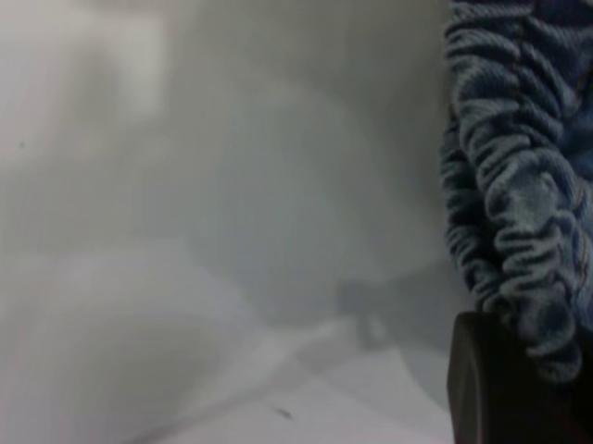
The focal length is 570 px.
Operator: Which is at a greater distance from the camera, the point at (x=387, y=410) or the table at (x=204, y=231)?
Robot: The point at (x=387, y=410)
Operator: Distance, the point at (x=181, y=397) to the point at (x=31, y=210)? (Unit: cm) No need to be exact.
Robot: 8cm
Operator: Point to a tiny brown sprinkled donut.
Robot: Tiny brown sprinkled donut not visible
